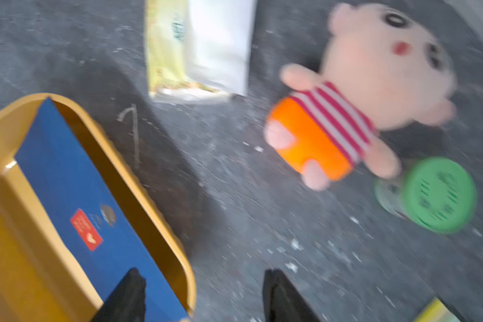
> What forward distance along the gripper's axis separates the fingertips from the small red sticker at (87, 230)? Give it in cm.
~12.1 centimetres
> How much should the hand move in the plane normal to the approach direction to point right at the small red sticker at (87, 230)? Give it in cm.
left by 12.3 centimetres / down by 10.1 centimetres
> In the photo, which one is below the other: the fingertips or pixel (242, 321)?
pixel (242, 321)
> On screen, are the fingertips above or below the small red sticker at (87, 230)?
below
